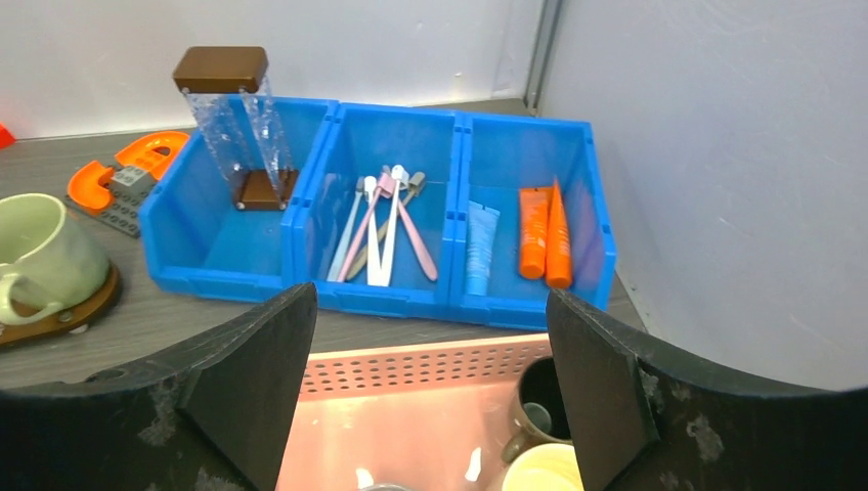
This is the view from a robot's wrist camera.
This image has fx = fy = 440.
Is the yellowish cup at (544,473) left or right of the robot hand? Right.
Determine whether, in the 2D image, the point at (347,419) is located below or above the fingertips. Below.
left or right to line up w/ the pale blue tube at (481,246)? Right.
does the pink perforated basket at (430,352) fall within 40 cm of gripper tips Yes.
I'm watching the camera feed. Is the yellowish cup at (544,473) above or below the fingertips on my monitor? Below.
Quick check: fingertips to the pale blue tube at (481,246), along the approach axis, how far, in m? 0.243 m.
